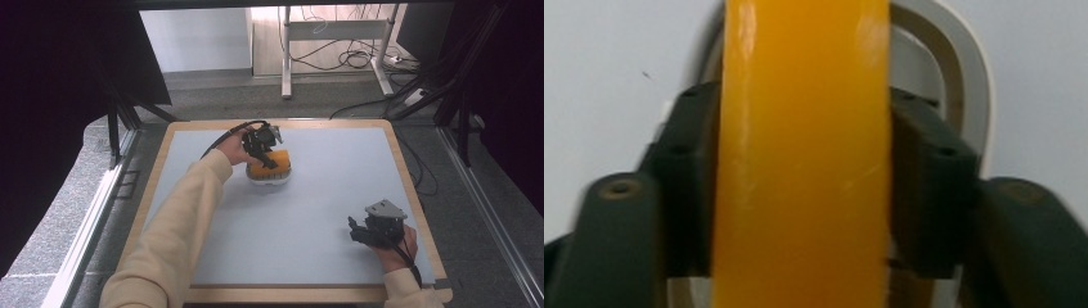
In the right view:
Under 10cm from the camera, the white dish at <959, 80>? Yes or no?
no
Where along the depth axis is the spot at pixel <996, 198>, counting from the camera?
approx. 8cm
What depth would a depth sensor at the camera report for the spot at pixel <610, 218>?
approx. 7cm
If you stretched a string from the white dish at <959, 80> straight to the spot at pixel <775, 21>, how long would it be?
approx. 11cm
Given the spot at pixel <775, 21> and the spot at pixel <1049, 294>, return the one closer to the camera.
the spot at pixel <1049, 294>
